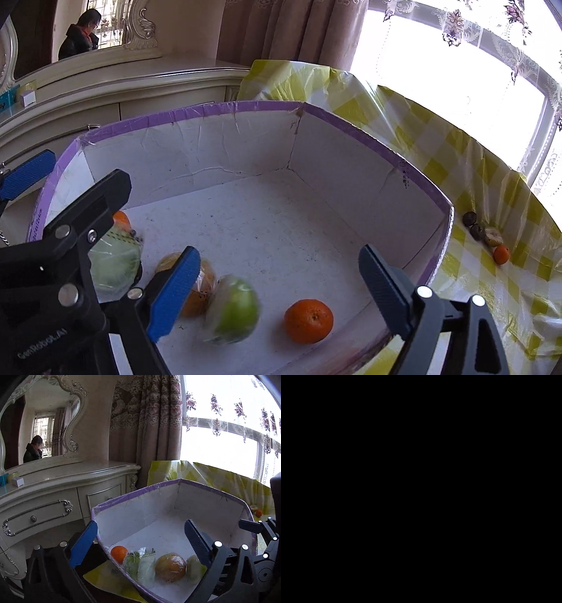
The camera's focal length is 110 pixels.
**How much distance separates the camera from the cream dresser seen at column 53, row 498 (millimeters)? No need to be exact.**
roughly 309 mm

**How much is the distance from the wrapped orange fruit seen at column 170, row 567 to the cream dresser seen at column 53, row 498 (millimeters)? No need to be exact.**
roughly 432 mm

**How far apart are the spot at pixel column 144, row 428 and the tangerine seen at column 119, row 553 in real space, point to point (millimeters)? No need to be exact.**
roughly 610 mm

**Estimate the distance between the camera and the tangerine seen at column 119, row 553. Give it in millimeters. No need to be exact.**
roughly 175 mm

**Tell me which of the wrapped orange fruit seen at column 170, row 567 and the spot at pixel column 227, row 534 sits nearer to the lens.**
the wrapped orange fruit seen at column 170, row 567

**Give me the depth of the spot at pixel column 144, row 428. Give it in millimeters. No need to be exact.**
roughly 551 mm

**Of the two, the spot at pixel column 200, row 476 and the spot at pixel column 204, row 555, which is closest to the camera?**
the spot at pixel column 204, row 555

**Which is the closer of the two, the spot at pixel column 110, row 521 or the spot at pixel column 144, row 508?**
the spot at pixel column 110, row 521

